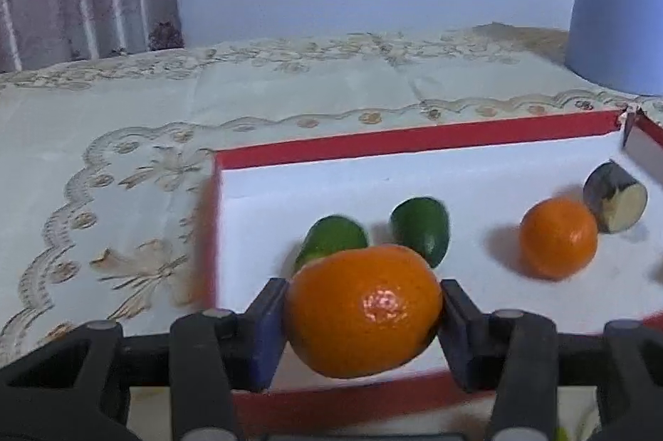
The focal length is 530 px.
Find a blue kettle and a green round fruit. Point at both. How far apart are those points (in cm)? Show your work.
Blue kettle: at (636, 36), depth ≈ 50.1 cm
Green round fruit: at (418, 222), depth ≈ 27.0 cm
Difference across the image ≈ 30.7 cm
Depth difference = 50.1 - 27.0 = 23.1 cm
Straight-line distance = sqrt(difference across the image^2 + depth difference^2) = sqrt(30.7^2 + 23.1^2) = 38.4 cm
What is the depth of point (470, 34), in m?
0.69
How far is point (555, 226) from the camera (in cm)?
25.8
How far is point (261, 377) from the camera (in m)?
0.10
